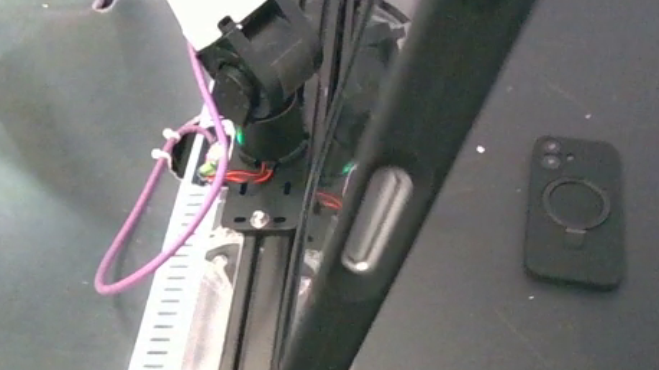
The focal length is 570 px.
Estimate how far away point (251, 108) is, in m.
0.435
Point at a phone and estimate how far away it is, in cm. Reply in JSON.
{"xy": [574, 225], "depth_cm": 45.8}
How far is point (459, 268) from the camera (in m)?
0.458
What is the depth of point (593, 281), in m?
0.431
